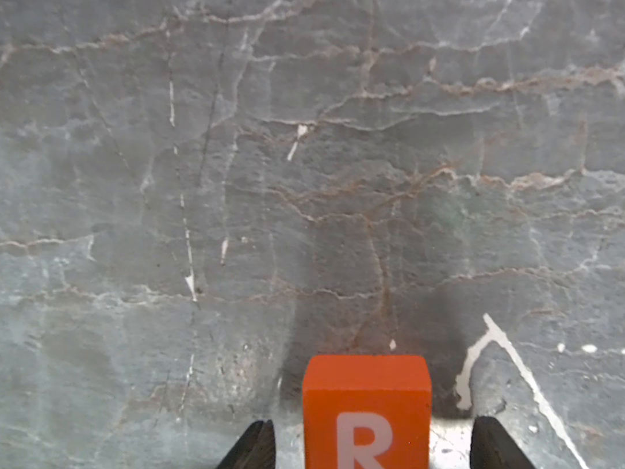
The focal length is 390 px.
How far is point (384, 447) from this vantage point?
84 mm

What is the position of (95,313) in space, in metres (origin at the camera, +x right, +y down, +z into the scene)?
(-0.055, 0.019, 0.110)

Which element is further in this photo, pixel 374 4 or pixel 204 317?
pixel 204 317

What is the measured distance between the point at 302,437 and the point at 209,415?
0.026 meters

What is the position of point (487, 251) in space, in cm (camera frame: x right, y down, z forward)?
(4.4, 0.4, 9.0)

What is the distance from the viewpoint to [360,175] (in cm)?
9.2

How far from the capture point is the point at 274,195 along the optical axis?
0.097m

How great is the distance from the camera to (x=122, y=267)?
4.20 inches

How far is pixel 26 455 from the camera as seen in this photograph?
0.122m

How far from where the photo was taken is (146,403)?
11.3 cm

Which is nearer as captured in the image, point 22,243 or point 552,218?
point 552,218

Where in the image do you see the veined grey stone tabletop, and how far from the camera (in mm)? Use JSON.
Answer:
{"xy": [360, 107], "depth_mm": 89}

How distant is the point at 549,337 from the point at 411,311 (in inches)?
1.42

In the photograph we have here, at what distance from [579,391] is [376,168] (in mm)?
76

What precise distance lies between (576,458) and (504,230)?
6.3 cm

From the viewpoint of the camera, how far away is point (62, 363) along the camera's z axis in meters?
0.115

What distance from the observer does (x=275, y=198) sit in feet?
0.318
